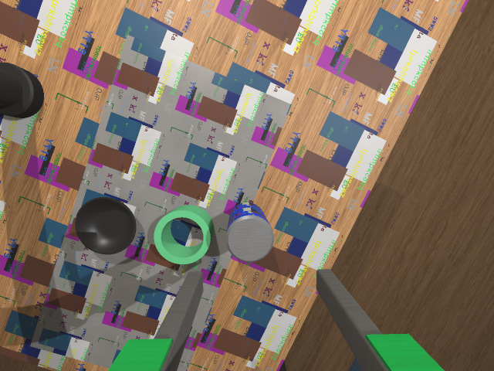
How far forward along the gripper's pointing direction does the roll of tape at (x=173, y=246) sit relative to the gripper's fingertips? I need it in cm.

20.0 cm along the approach axis.

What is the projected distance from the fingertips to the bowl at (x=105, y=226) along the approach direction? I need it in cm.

Around 21.3 cm forward.

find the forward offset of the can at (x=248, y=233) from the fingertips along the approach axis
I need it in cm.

Approximately 11.7 cm.

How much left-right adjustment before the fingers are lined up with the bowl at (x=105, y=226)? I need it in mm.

Approximately 293 mm left.

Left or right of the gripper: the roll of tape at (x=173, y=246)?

Confirmed: left.

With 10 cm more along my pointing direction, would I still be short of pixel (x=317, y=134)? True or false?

true

